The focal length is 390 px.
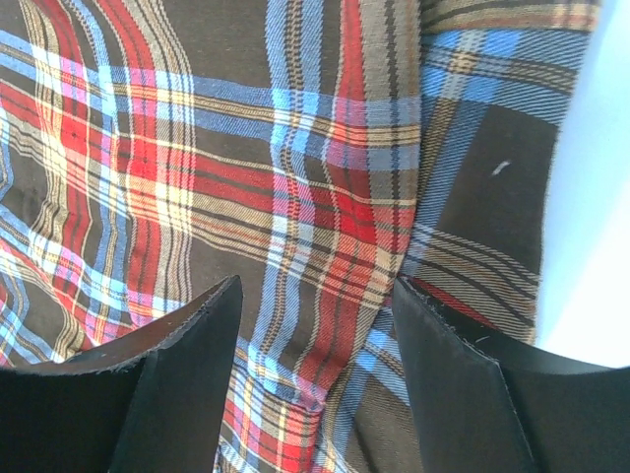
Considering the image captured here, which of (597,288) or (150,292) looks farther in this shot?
(150,292)

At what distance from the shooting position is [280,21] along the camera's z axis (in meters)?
0.127

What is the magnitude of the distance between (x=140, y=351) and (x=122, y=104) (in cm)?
14.7

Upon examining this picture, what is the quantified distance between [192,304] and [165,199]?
90mm

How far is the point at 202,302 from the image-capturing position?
11.2 cm

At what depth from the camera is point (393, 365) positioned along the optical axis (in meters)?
0.152

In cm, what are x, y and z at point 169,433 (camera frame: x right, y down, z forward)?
(-3.0, 4.1, 7.7)

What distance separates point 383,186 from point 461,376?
70mm

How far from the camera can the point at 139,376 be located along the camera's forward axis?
0.211 feet

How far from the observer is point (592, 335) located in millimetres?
135

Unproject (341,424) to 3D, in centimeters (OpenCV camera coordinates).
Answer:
(1.1, 8.6, 17.1)

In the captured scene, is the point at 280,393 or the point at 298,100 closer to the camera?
the point at 298,100

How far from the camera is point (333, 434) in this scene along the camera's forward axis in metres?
0.175

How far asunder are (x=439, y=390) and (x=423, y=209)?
5.9 centimetres

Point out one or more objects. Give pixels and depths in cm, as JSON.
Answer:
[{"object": "plaid cloth", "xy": [325, 197], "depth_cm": 14.6}]

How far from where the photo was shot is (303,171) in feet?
0.482

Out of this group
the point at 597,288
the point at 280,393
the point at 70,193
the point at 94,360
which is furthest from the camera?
the point at 70,193

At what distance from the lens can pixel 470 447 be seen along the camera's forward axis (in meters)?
0.072
